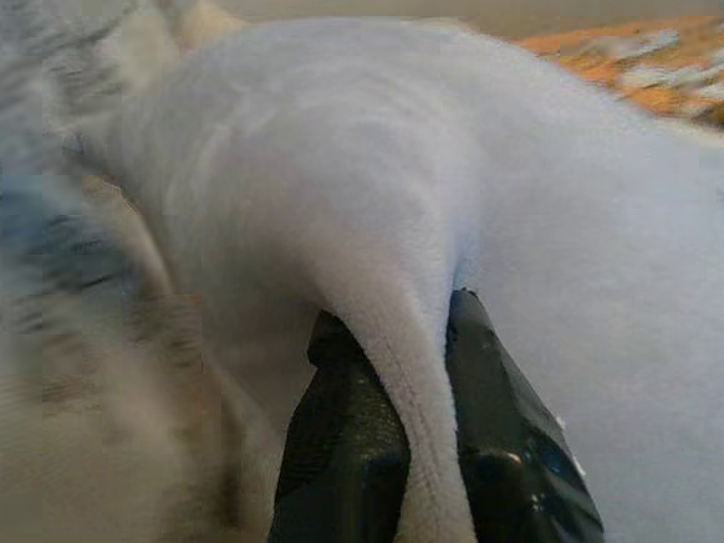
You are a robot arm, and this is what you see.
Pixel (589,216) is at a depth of 13 cm.
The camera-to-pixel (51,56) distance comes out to 35 cm.
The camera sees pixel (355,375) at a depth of 6 cm.
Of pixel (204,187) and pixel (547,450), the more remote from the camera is pixel (204,187).
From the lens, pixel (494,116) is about 15 cm away.
